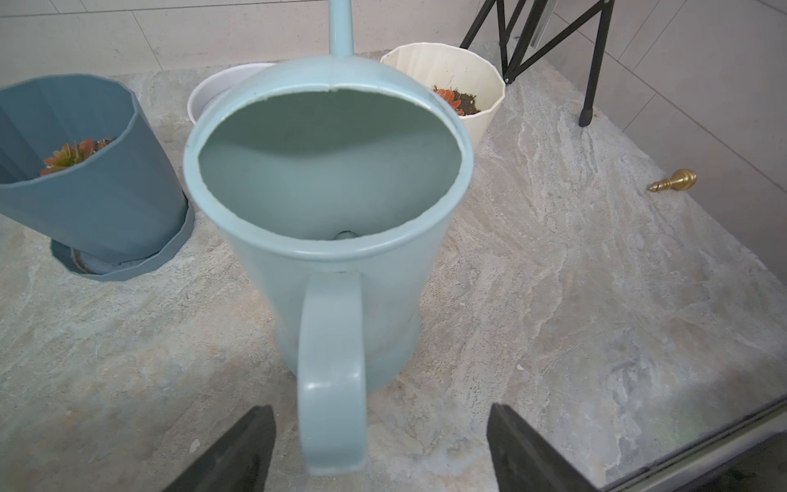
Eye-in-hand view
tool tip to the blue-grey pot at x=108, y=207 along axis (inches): 6
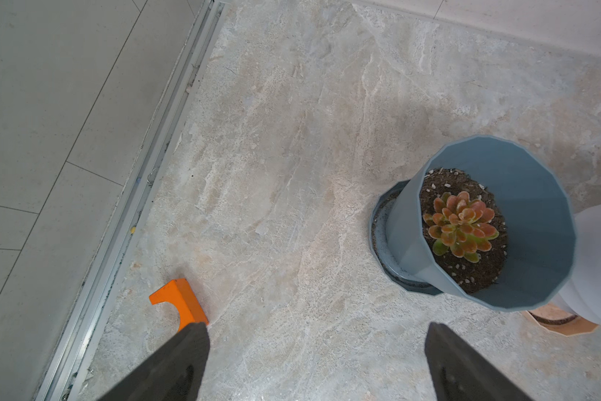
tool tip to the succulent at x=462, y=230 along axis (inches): 5
